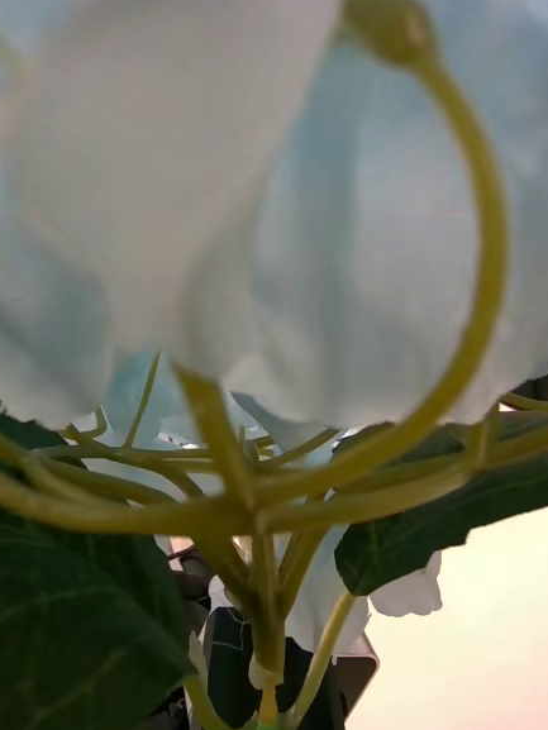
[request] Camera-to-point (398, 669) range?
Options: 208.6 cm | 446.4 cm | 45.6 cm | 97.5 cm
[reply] 45.6 cm
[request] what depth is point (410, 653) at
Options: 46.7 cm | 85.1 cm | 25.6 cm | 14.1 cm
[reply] 46.7 cm
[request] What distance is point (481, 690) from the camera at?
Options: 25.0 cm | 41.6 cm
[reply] 41.6 cm
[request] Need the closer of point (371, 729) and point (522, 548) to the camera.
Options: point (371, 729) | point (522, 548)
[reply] point (371, 729)
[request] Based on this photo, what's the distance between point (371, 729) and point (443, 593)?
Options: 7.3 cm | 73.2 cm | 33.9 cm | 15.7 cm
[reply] 15.7 cm
